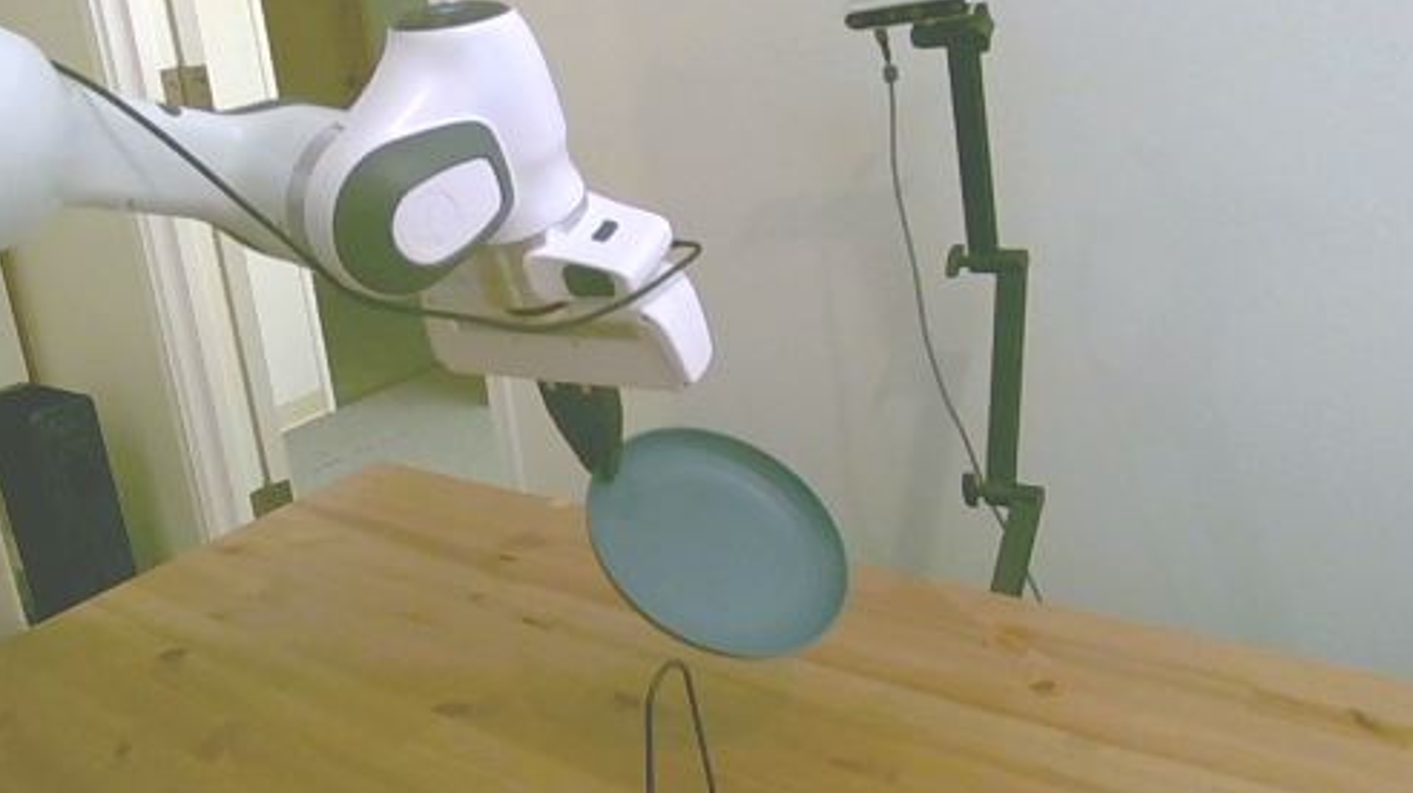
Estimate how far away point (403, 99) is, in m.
0.598
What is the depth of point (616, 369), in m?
0.718
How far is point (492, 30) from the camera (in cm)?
61.3
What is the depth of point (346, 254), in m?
0.586
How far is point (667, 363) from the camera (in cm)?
69.3
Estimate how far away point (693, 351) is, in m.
0.690
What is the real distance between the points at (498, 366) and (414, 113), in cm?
22.6
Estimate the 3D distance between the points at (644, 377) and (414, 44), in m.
0.248
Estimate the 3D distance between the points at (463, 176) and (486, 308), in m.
0.160
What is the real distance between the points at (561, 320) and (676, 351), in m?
0.081
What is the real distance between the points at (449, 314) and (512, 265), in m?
0.107
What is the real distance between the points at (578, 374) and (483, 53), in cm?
22.6
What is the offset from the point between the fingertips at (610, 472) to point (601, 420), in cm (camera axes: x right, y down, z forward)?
-0.8, -4.1, -4.6
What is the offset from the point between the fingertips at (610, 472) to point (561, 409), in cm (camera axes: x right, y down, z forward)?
-3.5, -4.7, -3.4
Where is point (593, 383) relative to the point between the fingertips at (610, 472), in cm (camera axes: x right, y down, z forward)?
-1.5, -6.7, -6.5
